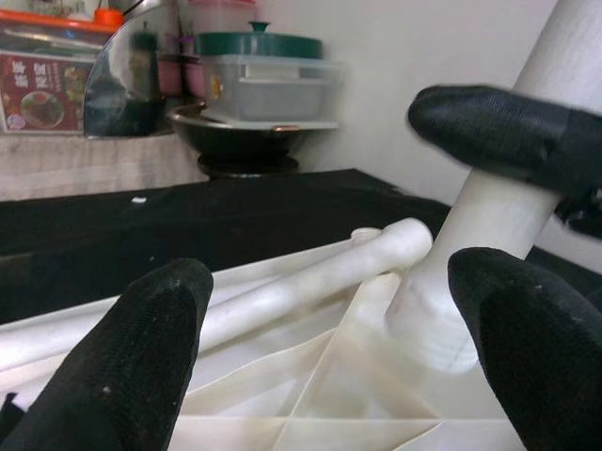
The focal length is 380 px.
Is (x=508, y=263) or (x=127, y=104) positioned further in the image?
(x=127, y=104)

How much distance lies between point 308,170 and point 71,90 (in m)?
0.593

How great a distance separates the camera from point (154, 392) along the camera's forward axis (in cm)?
6.6

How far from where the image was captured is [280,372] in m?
0.253

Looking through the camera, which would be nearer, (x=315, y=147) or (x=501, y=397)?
(x=501, y=397)

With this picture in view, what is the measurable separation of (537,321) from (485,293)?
1.3 cm

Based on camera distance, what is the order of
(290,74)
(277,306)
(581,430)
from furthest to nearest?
(290,74) → (277,306) → (581,430)

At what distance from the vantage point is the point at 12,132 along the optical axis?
88.4 cm

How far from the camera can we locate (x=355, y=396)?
230mm

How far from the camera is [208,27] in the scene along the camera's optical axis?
3.338 ft

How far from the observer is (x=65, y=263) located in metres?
0.412

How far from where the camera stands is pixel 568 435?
6.2 cm

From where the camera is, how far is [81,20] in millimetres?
879

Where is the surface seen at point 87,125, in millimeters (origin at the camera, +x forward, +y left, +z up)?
(920, 524, 236)

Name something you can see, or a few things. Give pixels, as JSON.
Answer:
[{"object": "held leg", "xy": [499, 201]}, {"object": "loose leg", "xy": [320, 277]}]

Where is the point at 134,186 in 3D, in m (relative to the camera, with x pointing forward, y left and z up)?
(1.002, 0.443, 0.097)

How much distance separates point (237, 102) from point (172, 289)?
75.7cm

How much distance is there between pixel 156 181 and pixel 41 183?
0.260m
